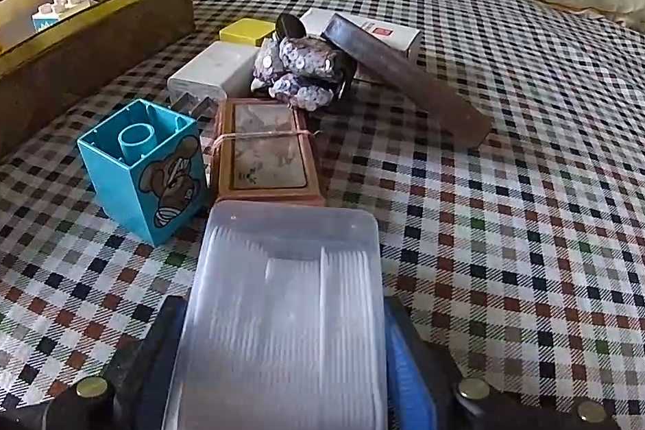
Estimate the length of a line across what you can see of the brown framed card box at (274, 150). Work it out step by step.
Actual size ≈ 4.1 cm
Opposite edges: (212, 147), (313, 152)
Size in the image = √((313 - 212)² + (152 - 147)²) = 101 px
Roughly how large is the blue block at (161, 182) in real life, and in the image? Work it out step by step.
Actual size ≈ 4.9 cm
Opposite edges: (113, 113), (188, 221)
Size in the image = √((188 - 113)² + (221 - 113)²) = 131 px
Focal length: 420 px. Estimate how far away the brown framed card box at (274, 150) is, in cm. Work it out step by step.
Distance from the camera = focal length · actual size / size in the image = 420 · 4.1 / 101 = 17.0 cm
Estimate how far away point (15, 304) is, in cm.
13.3
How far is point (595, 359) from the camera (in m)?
0.11
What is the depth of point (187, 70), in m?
0.21
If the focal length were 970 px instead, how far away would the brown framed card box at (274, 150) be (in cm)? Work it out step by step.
Distance from the camera = focal length · actual size / size in the image = 970 · 4.1 / 101 = 39.4 cm
